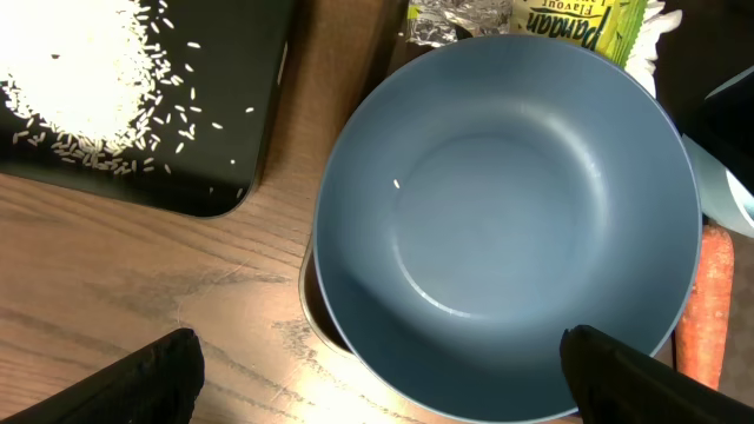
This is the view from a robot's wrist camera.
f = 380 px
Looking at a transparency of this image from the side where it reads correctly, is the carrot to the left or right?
right
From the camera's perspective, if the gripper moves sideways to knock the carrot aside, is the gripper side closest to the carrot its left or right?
right
